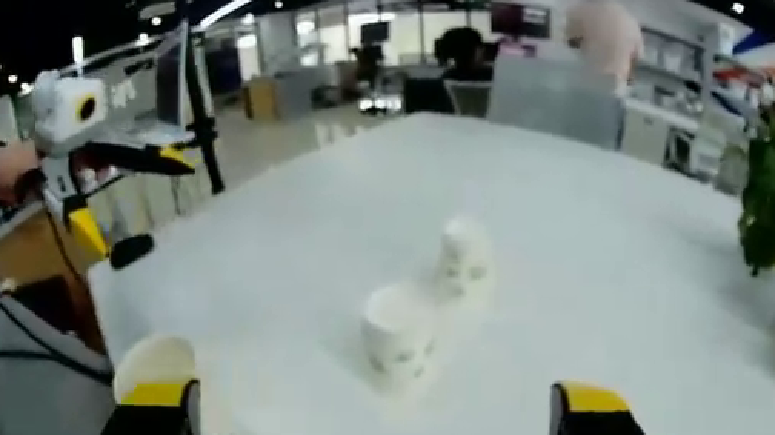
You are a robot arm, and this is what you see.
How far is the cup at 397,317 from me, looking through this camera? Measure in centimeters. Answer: Close to 23.6 cm.
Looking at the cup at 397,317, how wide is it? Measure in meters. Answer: 0.055 m wide.
